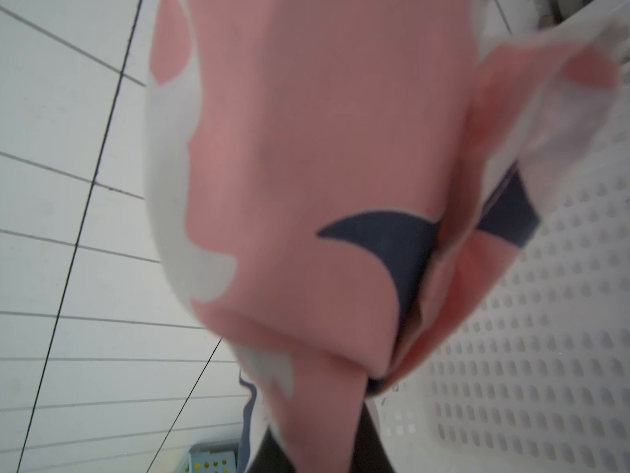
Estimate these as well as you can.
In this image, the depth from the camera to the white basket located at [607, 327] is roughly 17.2 cm.
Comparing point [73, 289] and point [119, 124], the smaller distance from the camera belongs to point [119, 124].
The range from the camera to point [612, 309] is 17.2 cm.
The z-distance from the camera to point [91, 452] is 36.5 cm.
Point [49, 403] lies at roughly 30.0 cm from the camera.
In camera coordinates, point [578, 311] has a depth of 18.5 cm.
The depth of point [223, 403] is 40.9 cm.
